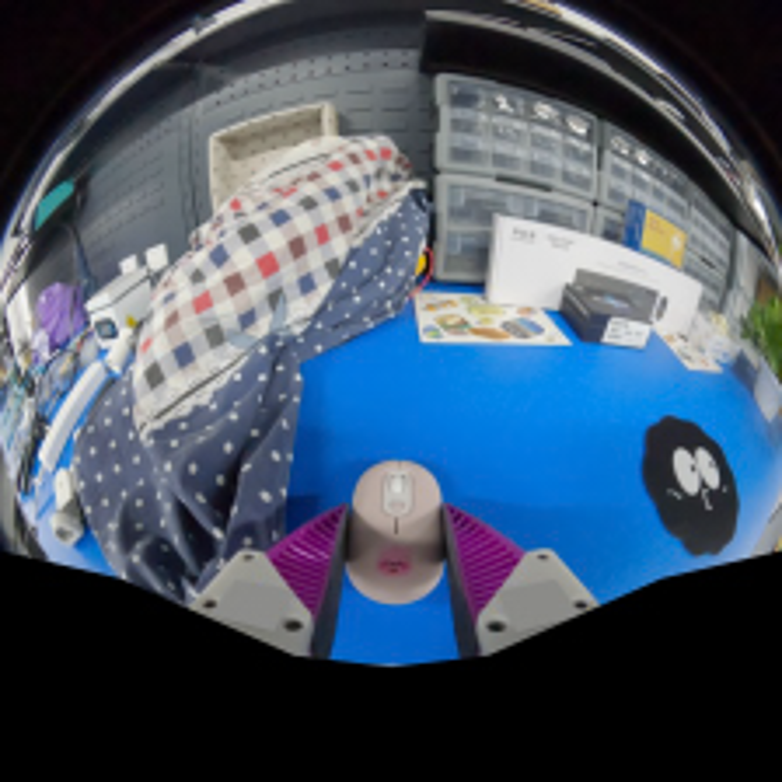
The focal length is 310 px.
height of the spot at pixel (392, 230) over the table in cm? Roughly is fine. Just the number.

12

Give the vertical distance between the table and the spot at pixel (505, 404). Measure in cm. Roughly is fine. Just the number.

0

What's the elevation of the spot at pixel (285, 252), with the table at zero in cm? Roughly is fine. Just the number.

13

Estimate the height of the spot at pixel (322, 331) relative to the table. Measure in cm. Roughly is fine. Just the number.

3

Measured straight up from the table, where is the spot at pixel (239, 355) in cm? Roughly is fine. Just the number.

5

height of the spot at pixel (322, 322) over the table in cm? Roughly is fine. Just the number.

4

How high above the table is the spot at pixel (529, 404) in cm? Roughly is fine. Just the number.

0

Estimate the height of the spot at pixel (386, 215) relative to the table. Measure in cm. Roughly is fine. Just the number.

14

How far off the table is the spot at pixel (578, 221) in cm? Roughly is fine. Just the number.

16

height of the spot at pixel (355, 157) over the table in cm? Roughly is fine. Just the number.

22

